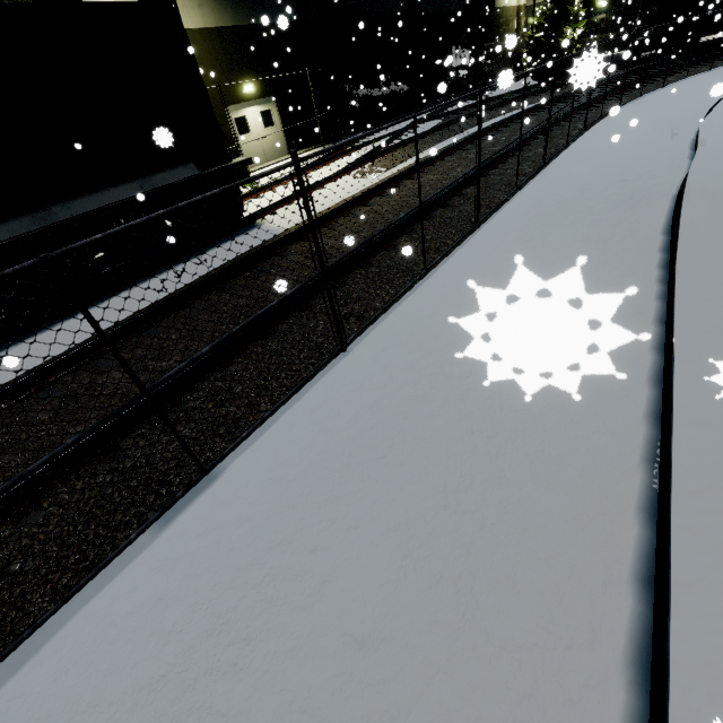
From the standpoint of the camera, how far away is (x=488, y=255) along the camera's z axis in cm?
580

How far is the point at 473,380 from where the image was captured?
12.9 ft

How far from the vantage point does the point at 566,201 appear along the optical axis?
7121 millimetres

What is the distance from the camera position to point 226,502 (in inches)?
121

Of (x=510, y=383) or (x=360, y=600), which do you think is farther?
(x=510, y=383)

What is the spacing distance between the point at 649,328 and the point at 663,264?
5.82 ft

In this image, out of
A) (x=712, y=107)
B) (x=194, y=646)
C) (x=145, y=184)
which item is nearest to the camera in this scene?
(x=194, y=646)

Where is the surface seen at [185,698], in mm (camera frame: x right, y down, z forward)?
(-1102, 2115, 2268)

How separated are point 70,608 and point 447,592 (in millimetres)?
2715

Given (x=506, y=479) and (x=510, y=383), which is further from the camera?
(x=510, y=383)

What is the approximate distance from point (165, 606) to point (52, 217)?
6409 millimetres

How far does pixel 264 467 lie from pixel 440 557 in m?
1.65

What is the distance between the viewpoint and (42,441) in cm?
394

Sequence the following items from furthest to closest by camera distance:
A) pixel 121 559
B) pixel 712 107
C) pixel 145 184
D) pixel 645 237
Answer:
pixel 712 107
pixel 145 184
pixel 645 237
pixel 121 559

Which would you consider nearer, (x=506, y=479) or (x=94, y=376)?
(x=506, y=479)

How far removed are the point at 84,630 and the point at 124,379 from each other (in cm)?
291

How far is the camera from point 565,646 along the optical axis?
2229mm

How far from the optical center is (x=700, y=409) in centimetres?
280

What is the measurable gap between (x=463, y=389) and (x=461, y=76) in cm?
3581

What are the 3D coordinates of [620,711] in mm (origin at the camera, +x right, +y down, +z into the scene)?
(1414, 1907, 1972)

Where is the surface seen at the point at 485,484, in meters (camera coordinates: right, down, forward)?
(1.07, 1.06, 3.13)

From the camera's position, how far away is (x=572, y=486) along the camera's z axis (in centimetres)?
300

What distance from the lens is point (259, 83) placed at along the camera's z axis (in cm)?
1634
